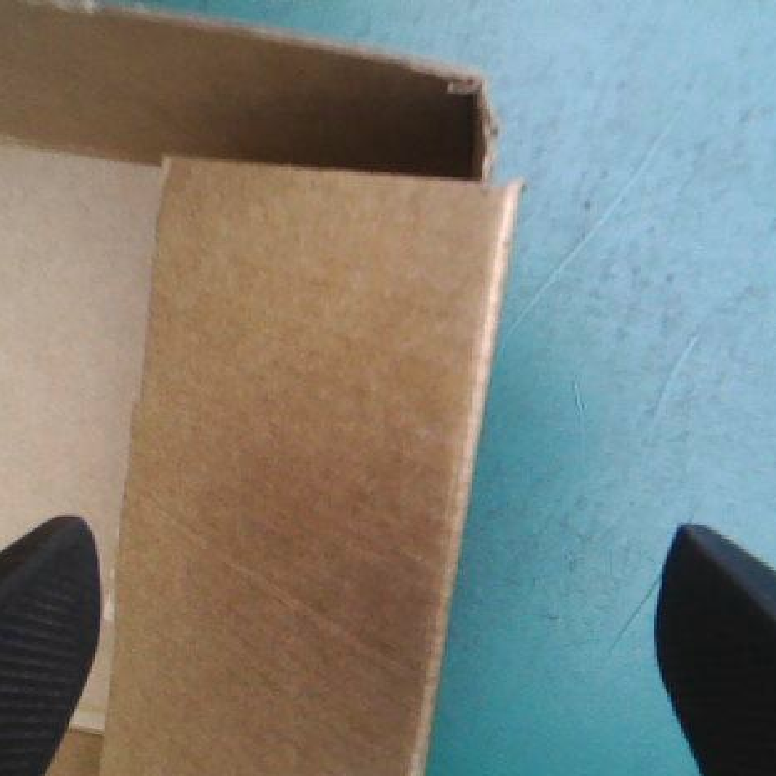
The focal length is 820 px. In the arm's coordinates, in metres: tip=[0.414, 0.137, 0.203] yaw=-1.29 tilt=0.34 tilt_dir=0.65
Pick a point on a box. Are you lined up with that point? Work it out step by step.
Box: at (122, 333)
Going straight down, the gripper lands at: (427, 449)
Error right in the picture ≈ -0.094 m
Error up in the picture ≈ 0.033 m
Picture right, in the arm's axes = (cos(yaw), sin(yaw)) = (cos(-1.29), sin(-1.29)) = (0.277, -0.961)
Picture up, in the arm's axes = (-sin(yaw), cos(yaw)) = (0.961, 0.277)
Move = error right × picture right + error up × picture up = -0.094 × (0.277, -0.961) + 0.033 × (0.961, 0.277) = (0.006, 0.099) m
New position = tip + move = (0.414, 0.137) + (0.006, 0.099) = (0.420, 0.236) m
Length of the move = √(0.006² + 0.099²) = 0.099 m
Lined up (within 0.02 m)? 0.099 ≥ 0.02, so no
